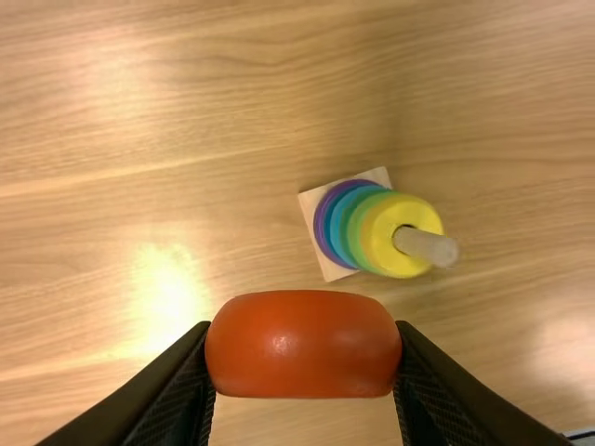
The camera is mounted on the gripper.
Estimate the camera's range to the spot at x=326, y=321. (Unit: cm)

Approx. 7 centimeters.

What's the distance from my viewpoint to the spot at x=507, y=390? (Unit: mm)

Approx. 374 millimeters.

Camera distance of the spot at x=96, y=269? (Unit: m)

Approx. 0.33 meters.

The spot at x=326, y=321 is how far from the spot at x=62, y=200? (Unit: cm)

Approx. 33 centimeters.

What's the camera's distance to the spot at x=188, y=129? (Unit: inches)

Approx. 13 inches.

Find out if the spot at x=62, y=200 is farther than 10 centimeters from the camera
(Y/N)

Y.

